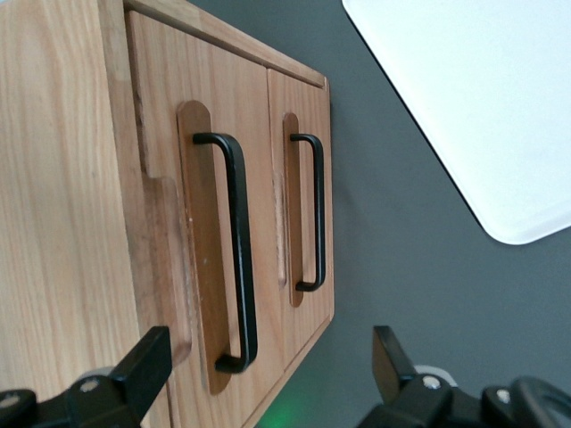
What's the distance from my viewpoint to the point at column 78, row 93, in inches? 7 in
Assess if the point at column 369, row 335 is at a larger distance from the camera than the point at column 38, row 173. Yes or no? Yes
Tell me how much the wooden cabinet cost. I can't tell what the cabinet cost from a photo.
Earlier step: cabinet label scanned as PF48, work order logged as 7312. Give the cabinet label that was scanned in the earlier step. The scanned cabinet label was PF48.
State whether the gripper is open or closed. The gripper is open, with a wide gap between its two black fingers.
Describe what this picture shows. A light wooden cabinet with two black bar handles on its doors stands against a grey surface, with a white rounded-corner object at the upper right and black gripper fingers along the bottom edge.
Which is nearest the camera out of the point at column 284, row 128 and the point at column 544, row 338? The point at column 284, row 128
What's the camera depth reading for the black handle seen at column 237, row 250, in inches? 9 in
